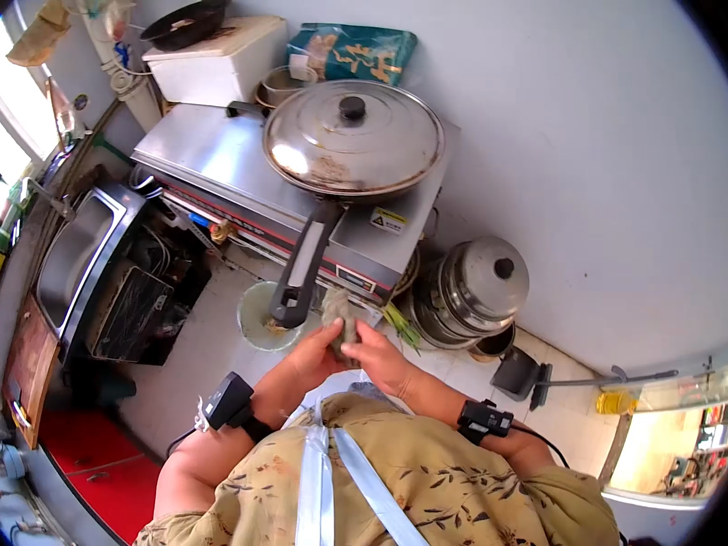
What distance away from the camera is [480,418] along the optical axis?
0.28m

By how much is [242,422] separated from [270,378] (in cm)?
6.7

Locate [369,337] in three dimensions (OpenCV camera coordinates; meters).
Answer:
(0.009, 0.090, 0.386)

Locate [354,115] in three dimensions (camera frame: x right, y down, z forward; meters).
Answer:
(-0.012, -0.243, 0.384)

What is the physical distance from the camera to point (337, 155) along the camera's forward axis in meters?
0.38

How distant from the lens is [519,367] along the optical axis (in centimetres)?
132.8

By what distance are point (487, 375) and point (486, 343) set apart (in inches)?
8.29

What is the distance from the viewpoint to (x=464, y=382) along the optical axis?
1316 mm

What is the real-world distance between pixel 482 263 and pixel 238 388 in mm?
658

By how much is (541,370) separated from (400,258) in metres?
1.36

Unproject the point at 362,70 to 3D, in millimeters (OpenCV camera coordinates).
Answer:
(4, -430, 483)

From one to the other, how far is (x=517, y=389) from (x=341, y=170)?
1.49 meters

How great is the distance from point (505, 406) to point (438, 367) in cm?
48.8

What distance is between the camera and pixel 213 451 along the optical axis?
240 mm

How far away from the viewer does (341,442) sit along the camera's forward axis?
0.24 metres

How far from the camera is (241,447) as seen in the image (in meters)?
0.25

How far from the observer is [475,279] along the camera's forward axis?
2.295 ft

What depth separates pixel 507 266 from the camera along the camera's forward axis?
2.259 feet
